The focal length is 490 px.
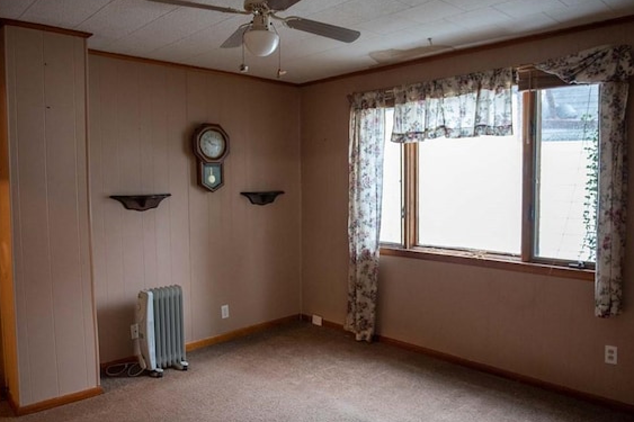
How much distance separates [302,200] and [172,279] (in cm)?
155

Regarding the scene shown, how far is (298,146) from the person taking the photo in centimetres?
496

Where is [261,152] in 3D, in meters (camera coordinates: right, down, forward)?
(-0.52, -0.56, 4.65)

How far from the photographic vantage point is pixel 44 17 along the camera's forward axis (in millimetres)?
2838

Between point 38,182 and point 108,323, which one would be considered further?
point 108,323

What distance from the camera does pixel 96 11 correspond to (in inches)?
107

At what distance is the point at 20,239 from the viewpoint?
2.99 metres

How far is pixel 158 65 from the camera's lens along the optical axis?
3.93 metres

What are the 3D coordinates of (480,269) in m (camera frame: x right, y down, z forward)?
(1.22, 0.44, 3.61)

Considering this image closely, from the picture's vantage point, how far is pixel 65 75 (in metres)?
3.12

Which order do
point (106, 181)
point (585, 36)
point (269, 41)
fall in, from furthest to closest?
point (106, 181)
point (585, 36)
point (269, 41)

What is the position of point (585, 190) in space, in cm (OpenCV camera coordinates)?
(173, -13, 313)

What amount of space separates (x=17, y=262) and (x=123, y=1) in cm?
167

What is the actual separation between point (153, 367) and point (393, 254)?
6.89 feet

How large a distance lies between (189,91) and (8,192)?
1.67m

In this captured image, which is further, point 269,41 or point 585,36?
point 585,36

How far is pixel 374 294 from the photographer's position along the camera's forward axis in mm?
4218

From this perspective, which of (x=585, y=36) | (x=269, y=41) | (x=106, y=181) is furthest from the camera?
(x=106, y=181)

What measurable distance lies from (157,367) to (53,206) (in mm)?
1416

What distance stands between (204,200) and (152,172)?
52 cm

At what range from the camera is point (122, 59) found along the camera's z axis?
12.2 feet

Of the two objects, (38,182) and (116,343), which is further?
(116,343)

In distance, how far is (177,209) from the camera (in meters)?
4.08
